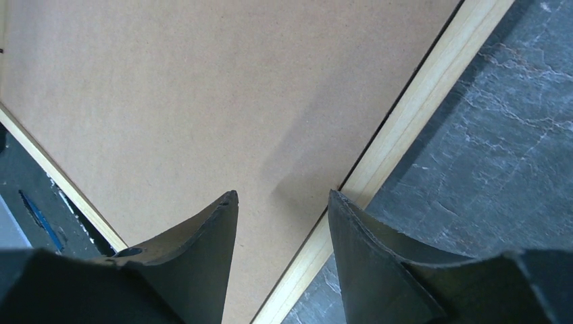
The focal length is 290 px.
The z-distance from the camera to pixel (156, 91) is 21.0 centimetres.
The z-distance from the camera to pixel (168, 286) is 6.3 centimetres.
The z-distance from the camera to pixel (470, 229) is 13.9 centimetres.
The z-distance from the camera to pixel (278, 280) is 18.8 centimetres.
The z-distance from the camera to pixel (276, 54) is 16.1 centimetres.
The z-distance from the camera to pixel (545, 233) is 12.5 centimetres.
